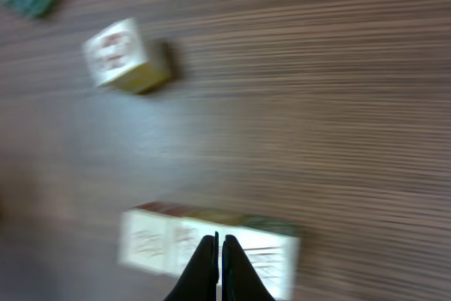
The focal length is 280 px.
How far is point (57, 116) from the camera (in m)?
0.208
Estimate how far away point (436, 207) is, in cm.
13.3
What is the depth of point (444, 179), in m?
0.132
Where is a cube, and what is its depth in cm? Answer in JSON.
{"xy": [125, 60], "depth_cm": 15.5}
